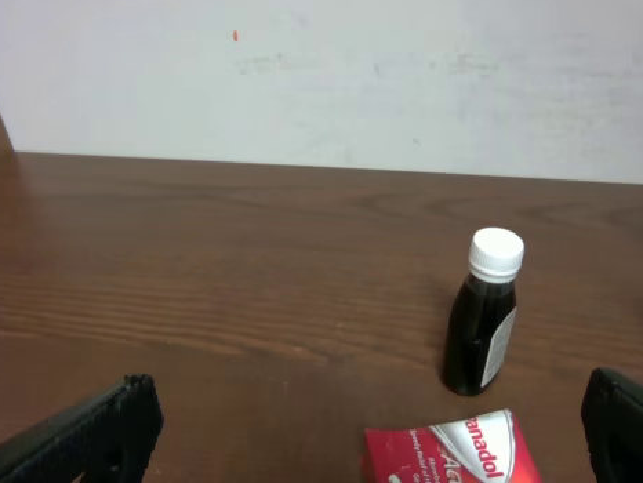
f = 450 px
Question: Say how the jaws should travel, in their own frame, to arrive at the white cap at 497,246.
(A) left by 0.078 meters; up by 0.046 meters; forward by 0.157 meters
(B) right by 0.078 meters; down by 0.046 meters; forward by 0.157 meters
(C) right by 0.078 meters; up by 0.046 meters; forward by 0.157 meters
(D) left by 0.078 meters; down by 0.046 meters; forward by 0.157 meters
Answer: B

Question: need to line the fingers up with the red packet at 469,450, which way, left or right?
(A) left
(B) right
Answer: B

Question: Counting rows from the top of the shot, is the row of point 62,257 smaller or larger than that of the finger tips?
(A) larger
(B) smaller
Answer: B

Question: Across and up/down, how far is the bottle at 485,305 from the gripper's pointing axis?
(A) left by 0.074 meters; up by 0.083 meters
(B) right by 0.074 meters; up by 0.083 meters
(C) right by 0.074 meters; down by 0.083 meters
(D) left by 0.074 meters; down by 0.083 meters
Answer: C

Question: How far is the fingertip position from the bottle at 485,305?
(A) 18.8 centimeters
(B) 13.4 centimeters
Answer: A

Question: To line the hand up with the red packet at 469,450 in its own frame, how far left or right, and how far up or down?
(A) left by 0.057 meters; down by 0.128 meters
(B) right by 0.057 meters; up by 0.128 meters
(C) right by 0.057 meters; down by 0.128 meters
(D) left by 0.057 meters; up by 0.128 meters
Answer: C

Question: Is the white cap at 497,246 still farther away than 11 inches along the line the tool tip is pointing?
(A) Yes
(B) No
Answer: B

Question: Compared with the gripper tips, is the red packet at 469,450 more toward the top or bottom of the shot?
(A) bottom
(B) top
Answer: A

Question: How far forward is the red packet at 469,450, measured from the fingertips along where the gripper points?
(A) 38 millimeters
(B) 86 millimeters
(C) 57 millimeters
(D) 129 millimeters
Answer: B

